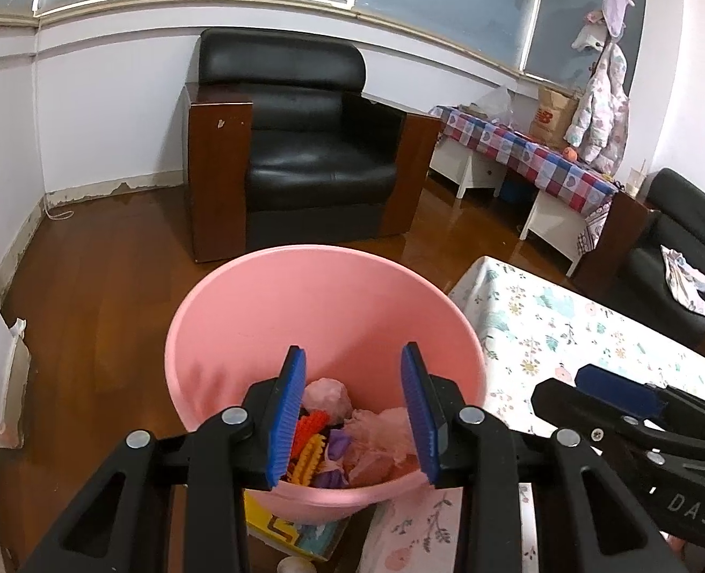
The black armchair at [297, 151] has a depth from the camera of 42.4 inches.
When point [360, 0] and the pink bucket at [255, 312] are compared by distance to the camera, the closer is the pink bucket at [255, 312].
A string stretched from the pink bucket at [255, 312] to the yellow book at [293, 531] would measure 9.8 inches.
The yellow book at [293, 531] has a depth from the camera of 11.3 inches.
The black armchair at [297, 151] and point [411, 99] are 44.4 inches apart.
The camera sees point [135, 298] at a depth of 33.3 inches.
